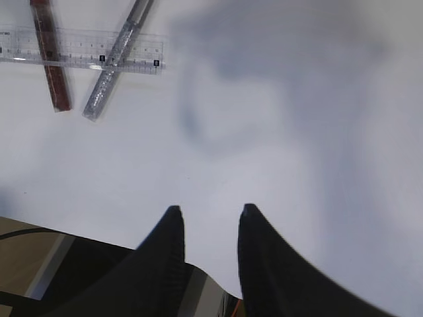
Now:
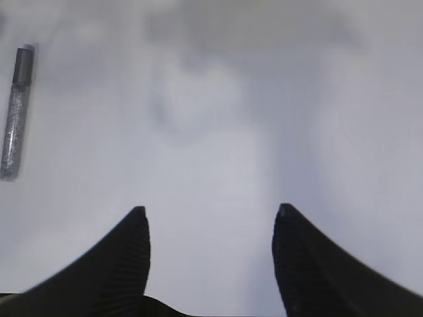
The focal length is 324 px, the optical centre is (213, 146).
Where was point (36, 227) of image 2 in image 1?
[102, 172]
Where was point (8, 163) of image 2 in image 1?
[97, 101]
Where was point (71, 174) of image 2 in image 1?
[155, 129]
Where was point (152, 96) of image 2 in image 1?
[263, 71]
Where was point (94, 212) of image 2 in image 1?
[166, 172]
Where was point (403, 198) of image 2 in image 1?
out of view
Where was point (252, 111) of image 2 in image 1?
[361, 112]
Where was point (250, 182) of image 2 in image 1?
[335, 183]
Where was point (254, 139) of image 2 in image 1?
[353, 141]
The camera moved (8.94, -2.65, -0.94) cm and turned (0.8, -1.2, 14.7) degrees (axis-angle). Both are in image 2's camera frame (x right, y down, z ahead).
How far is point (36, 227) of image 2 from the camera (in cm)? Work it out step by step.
Match in image 1: (102, 172)
Lens distortion: small
With the camera's turn undone = (102, 172) rotated by (-0.8, 1.2, -14.7) degrees = (120, 203)
Disparity in x = 120 - 36 = 84 px
Pixels from centre = 120 - 213 = -93 px
Depth = (focal length · move right - pixels from centre · move ahead) / disparity = (324 · 8.94 - (-93) · (-0.94)) / 84 = (2896.56 - 87.42) / 84 = 2809.14 / 84 = 33.4 cm
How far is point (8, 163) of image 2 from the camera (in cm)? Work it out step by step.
Match in image 1: (97, 101)
Lens distortion: small
With the camera's turn undone = (97, 101) rotated by (-0.8, 1.2, -14.7) degrees = (98, 136)
Disparity in x = 98 - 8 = 90 px
Pixels from centre = 98 - 213 = -115 px
Depth = (focal length · move right - pixels from centre · move ahead) / disparity = (324 · 8.94 - (-115) · (-0.94)) / 90 = (2896.56 - 108.1) / 90 = 2788.46 / 90 = 31.0 cm
